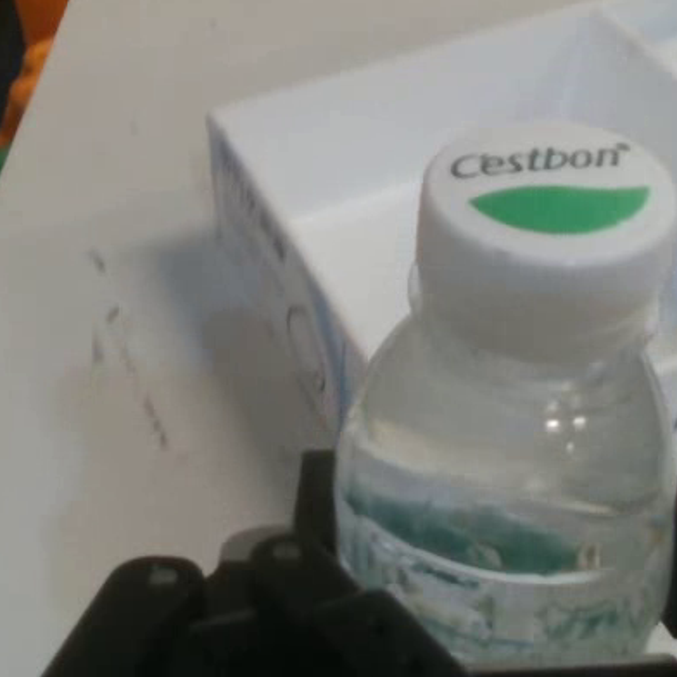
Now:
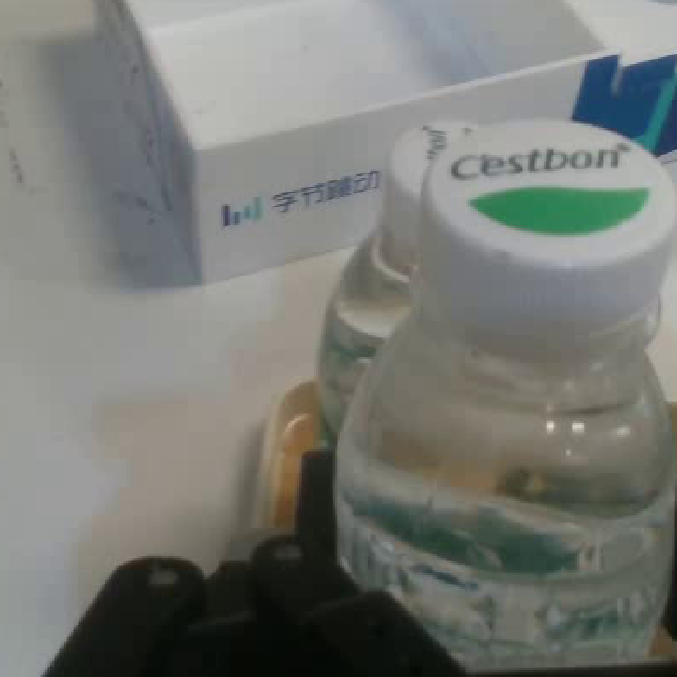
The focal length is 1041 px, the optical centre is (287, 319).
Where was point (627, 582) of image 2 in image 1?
moved
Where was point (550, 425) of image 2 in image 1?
moved
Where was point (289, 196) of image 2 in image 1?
hidden
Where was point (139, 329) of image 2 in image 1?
hidden
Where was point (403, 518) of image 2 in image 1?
moved
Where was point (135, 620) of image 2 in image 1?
on the gripper
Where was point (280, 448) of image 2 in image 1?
out of view
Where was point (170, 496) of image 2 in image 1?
out of view
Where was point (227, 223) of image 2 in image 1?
hidden
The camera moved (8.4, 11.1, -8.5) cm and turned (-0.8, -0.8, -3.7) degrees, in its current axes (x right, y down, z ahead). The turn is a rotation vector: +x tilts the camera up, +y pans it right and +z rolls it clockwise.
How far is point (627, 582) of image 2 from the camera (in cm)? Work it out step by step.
In image 1: it moved, so can't triangulate
Depth ≈ 15.1 cm
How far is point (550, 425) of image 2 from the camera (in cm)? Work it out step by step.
In image 1: it moved, so can't triangulate
Depth ≈ 14.6 cm
